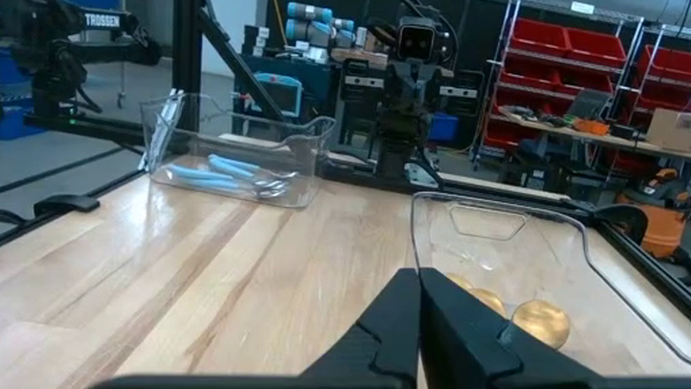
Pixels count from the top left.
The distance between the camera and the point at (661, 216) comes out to 2.6 m.
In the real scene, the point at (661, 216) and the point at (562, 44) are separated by 1.7 m, point to point.
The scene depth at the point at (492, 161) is 3.7 m.
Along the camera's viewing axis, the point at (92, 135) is 0.8 m out.
